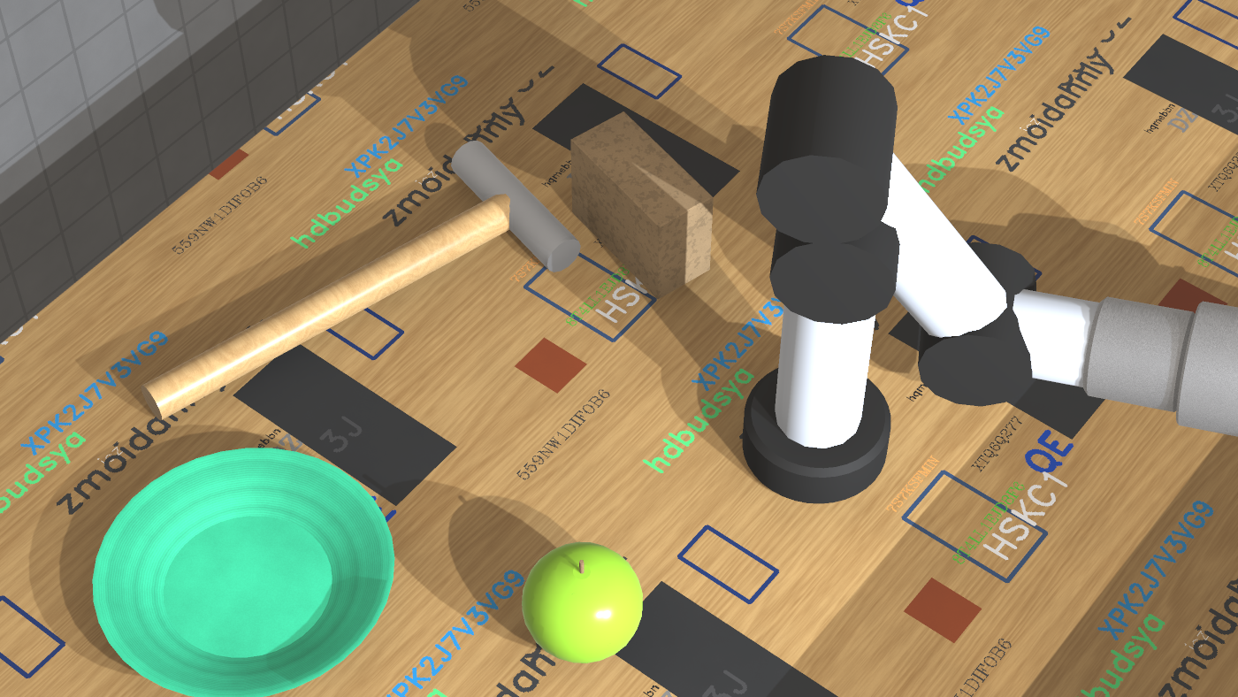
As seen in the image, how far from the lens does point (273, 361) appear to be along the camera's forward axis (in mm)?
1458

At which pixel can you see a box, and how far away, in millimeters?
(641, 204), 1446 millimeters

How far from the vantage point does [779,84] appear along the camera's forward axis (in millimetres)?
1220

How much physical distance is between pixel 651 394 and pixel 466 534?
0.153 m

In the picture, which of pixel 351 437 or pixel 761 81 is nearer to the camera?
pixel 351 437

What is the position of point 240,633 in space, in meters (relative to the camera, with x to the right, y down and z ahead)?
(-0.218, 0.164, 1.328)

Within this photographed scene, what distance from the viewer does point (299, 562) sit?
135.8cm

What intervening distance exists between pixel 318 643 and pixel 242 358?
209 millimetres

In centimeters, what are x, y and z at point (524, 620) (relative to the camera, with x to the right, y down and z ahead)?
(-5.3, 15.3, 130.3)

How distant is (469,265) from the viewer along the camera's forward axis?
4.947 ft

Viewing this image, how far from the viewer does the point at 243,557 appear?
1.360 m

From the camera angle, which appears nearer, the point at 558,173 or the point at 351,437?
the point at 351,437

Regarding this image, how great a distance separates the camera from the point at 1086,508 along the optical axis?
1.388 metres

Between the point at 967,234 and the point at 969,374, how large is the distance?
17.5 centimetres

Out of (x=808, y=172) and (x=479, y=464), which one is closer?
(x=808, y=172)

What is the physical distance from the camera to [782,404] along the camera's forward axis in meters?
1.364

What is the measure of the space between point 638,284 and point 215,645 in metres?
0.368

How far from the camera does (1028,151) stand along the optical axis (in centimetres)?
157.3
